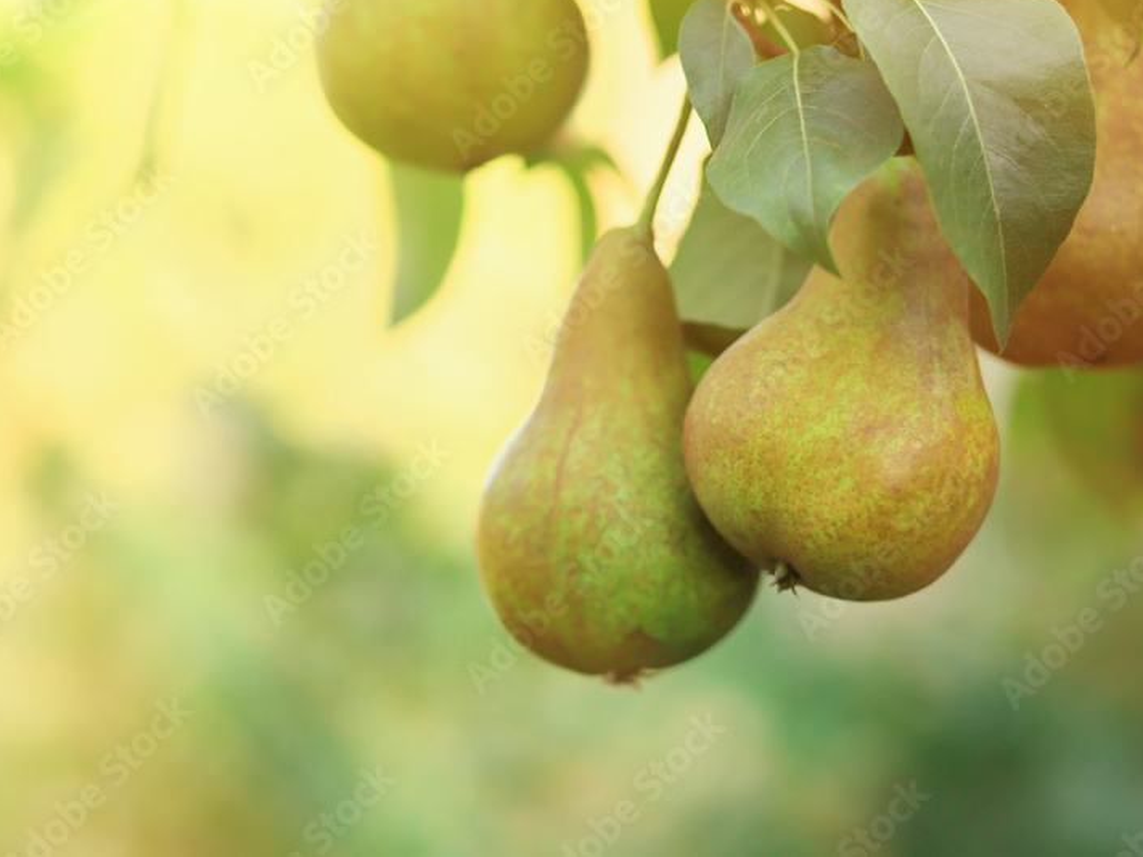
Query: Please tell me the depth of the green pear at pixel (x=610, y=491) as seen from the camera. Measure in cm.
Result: 43.8 cm
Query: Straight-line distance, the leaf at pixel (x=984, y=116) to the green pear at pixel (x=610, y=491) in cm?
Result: 13.2 cm
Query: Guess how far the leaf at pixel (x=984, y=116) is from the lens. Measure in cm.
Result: 35.9 cm
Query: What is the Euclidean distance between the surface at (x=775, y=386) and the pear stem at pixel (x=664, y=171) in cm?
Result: 7.6 cm
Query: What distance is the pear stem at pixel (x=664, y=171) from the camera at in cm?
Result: 45.3 cm
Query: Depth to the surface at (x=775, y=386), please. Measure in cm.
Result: 40.2 cm
